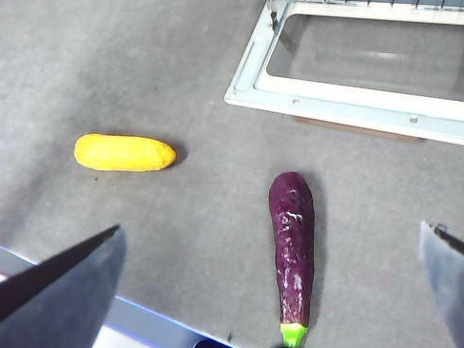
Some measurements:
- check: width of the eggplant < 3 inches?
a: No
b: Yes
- b
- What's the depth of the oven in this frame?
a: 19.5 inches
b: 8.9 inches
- a
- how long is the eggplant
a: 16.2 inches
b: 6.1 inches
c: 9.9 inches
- b
